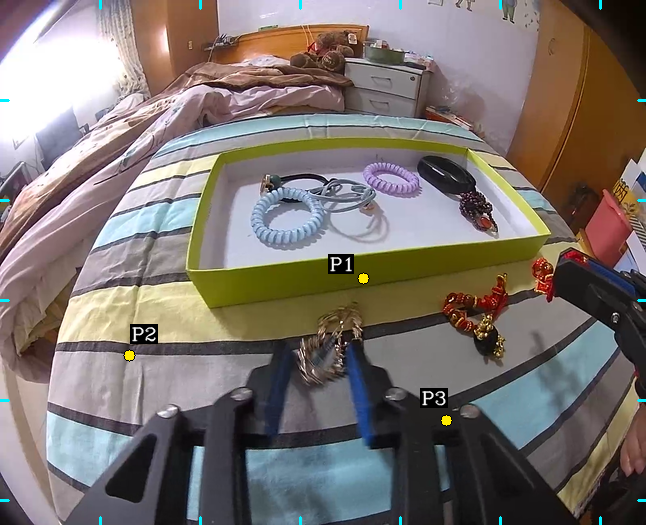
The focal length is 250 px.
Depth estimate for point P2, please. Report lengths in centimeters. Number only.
11.7
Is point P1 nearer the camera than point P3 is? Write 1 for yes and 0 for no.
0
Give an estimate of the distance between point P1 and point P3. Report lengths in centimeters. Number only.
9.2
